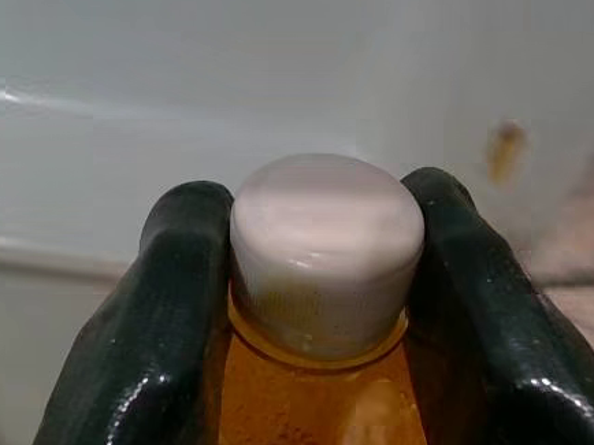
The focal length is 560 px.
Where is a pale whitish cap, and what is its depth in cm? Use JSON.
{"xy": [327, 229], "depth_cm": 7.4}
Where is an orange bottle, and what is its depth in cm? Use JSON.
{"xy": [320, 434], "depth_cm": 8.7}
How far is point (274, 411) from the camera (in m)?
0.084
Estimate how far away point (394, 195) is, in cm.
8.1
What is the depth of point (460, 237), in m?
0.073
